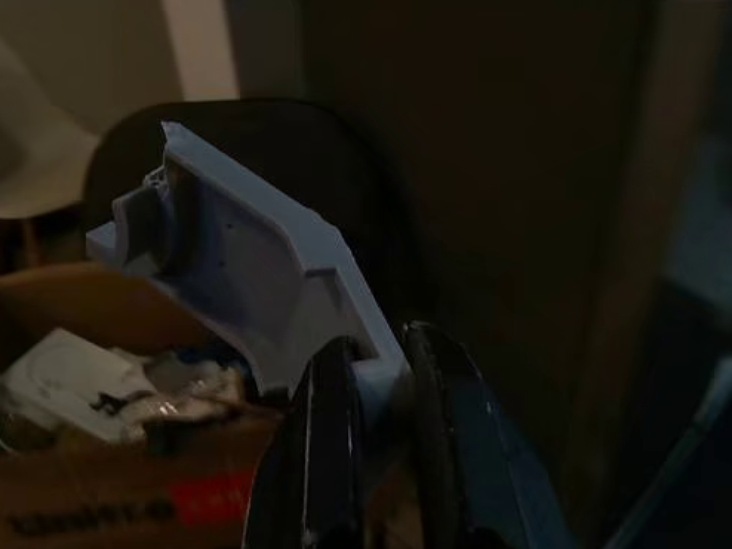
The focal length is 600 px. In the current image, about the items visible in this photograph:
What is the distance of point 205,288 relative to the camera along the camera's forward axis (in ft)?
0.545

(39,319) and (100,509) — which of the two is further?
(39,319)

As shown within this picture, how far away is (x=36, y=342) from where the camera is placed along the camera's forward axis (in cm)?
76.6

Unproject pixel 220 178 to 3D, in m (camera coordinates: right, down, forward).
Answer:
(-0.034, -0.022, 0.139)

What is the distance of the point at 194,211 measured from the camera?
0.157 meters

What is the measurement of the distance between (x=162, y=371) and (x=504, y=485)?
66.8cm

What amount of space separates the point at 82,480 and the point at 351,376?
19.89 inches

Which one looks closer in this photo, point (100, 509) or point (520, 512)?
point (520, 512)

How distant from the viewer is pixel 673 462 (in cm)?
97.9

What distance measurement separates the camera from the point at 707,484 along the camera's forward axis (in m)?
0.951

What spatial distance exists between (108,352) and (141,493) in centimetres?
25.8

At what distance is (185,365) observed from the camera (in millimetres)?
675

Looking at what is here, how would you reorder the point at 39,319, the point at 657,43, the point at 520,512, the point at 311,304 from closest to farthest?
the point at 520,512 < the point at 311,304 < the point at 657,43 < the point at 39,319

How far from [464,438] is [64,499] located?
1.804 feet

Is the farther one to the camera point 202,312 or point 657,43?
point 657,43

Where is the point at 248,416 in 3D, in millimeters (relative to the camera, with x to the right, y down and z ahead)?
(-100, 120, 508)

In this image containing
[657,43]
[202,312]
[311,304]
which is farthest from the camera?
[657,43]

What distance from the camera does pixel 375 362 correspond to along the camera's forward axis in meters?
0.100

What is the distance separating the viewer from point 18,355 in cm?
75.0

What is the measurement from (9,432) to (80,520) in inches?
7.95

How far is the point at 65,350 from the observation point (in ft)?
2.377

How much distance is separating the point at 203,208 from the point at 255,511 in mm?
96

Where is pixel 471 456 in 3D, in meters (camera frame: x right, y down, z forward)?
(0.013, 0.022, 0.073)
